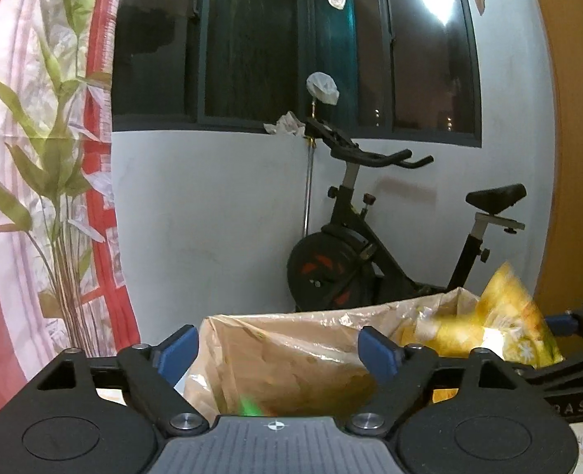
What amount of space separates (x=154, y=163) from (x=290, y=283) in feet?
2.911

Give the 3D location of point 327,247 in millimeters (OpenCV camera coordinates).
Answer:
(157, 45, 1357)

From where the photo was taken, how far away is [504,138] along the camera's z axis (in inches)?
40.04

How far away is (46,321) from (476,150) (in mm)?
1506

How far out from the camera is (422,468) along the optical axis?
0.040m

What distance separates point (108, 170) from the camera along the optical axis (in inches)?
23.41

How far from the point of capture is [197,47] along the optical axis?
1.134 meters

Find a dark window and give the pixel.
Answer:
[284,52]

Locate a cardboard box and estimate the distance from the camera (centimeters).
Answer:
(284, 349), 27.5 centimeters

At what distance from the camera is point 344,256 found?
1298 mm

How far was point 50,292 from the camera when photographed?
40.6cm

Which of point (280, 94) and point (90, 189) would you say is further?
point (280, 94)

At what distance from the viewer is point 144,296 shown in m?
0.981

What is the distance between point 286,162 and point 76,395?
60.54 inches

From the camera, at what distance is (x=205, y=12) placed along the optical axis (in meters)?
1.088

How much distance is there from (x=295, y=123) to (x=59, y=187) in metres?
1.307

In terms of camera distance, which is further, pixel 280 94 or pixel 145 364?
pixel 280 94

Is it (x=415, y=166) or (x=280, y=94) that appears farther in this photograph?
(x=280, y=94)

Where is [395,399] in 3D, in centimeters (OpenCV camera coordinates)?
(2.6, 3.9, 6.5)

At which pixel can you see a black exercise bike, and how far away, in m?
[349, 215], 1.283 m
